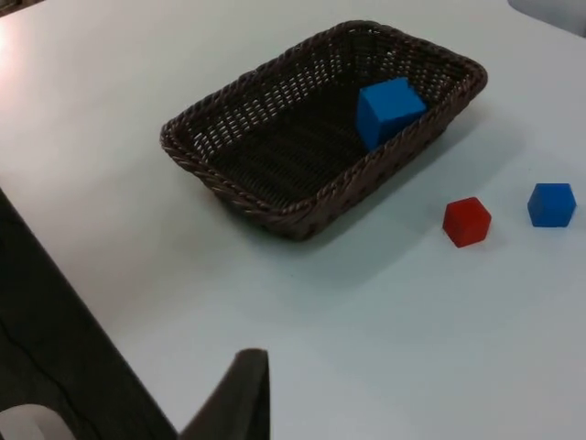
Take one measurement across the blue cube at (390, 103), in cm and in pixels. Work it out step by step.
True span ~ 6.6 cm
Edges: (356, 126), (412, 89)
Apparent span = sqrt((412 - 356)**2 + (126 - 89)**2) = 67 px
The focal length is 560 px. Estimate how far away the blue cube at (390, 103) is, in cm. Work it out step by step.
Distance = focal length * true span / apparent span = 560 * 6.6 / 67 = 55.2 cm
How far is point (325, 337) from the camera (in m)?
0.45
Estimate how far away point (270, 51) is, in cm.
73.2
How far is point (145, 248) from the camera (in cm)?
51.8
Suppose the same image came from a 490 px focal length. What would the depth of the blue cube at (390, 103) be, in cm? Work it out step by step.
Distance = focal length * true span / apparent span = 490 * 6.6 / 67 = 48.3 cm
